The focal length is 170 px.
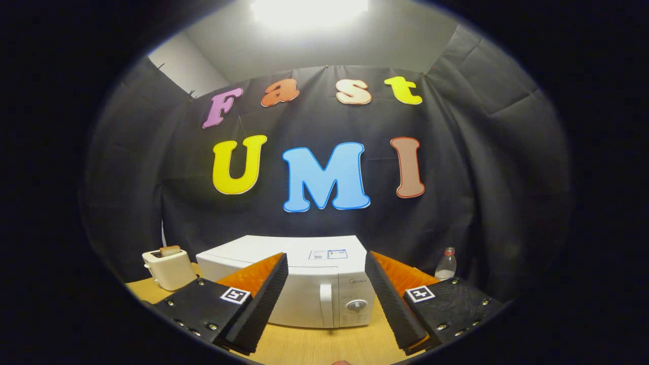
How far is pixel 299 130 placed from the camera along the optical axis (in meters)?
0.710

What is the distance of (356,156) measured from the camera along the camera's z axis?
2.191ft

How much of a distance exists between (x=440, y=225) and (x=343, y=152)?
563mm

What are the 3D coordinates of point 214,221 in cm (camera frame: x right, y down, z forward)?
(-55.6, 18.3, 65.5)

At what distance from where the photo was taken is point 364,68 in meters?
0.769

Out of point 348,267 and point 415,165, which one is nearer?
point 348,267

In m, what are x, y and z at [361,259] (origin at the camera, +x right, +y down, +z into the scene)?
(0.066, 0.166, 0.308)

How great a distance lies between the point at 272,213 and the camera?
660 millimetres

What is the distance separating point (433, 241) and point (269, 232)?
712mm

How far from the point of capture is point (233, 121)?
0.742m

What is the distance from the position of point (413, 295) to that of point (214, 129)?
1089mm

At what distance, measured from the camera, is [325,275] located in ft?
0.828

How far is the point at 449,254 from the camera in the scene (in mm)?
308

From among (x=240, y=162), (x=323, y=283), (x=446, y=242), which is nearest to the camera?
(x=323, y=283)

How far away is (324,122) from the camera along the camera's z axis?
0.708 m

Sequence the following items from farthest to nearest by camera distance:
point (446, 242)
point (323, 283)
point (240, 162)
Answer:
1. point (240, 162)
2. point (446, 242)
3. point (323, 283)

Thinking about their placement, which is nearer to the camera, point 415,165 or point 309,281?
point 309,281

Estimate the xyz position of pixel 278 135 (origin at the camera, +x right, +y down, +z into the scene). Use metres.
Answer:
(-0.236, -0.287, 0.715)

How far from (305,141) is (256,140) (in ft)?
0.819

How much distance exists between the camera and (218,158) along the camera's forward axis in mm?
704

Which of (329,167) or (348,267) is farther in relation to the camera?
(329,167)

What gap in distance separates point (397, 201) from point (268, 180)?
54.6 cm

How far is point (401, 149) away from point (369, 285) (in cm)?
63.0
